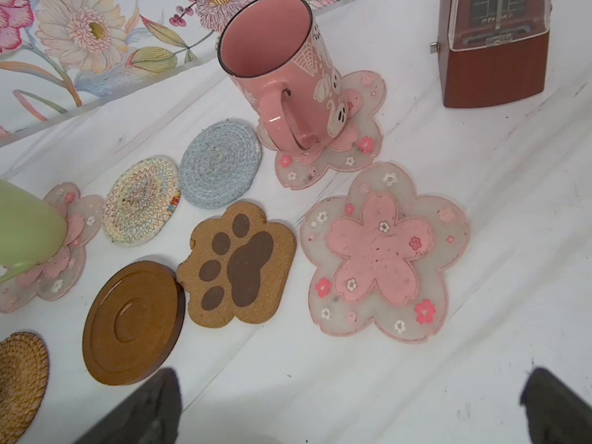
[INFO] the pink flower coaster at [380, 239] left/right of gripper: right
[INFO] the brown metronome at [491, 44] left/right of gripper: right
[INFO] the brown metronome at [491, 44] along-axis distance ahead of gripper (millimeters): 247
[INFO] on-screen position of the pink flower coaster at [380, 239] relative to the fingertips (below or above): above
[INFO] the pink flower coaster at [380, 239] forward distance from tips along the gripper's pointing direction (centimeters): 20.1
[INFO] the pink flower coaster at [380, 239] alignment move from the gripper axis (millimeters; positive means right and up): 32, -92
